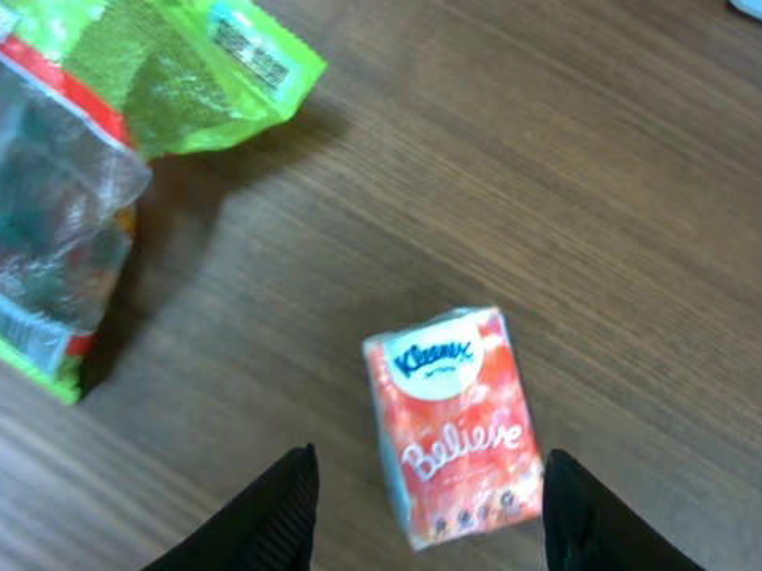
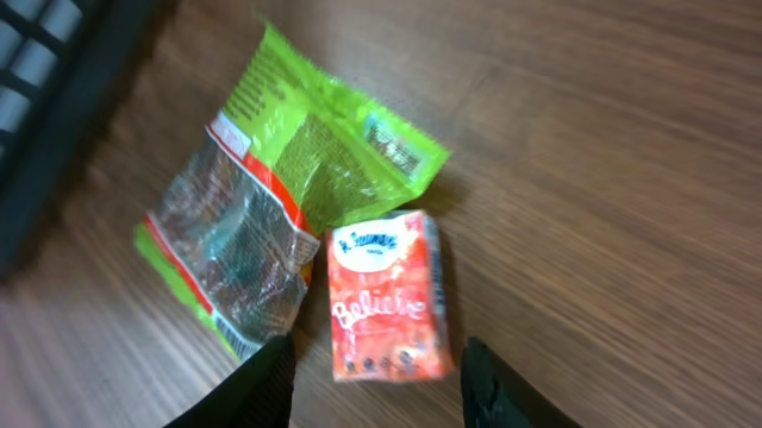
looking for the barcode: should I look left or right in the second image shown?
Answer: left
